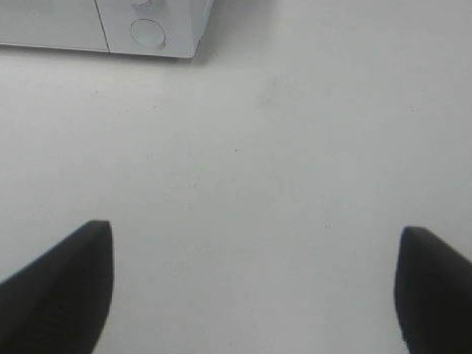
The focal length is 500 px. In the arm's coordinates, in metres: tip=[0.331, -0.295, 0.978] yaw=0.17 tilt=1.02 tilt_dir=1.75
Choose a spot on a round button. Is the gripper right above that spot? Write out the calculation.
Round button: at (149, 33)
Where the gripper would land: below the picture
Gap right in the picture ≈ -0.108 m
Gap up in the picture ≈ 0.342 m
Picture right, in the arm's axes = (cos(yaw), sin(yaw)) = (cos(0.17), sin(0.17)) = (0.986, 0.169)
Picture up, in the arm's axes = (-sin(yaw), cos(yaw)) = (-0.169, 0.986)
Move = gap right * picture right + gap up * picture up = -0.108 * (0.986, 0.169) + 0.342 * (-0.169, 0.986) = (-0.164, 0.319) m
Goal = tip + move = (0.331, -0.295) + (-0.164, 0.319) = (0.167, 0.024) m
Distance to move = sqrt((-0.164)^2 + 0.319^2) = 0.359 m
Lined up (within 0.02 m)? 0.359 >= 0.02, so no
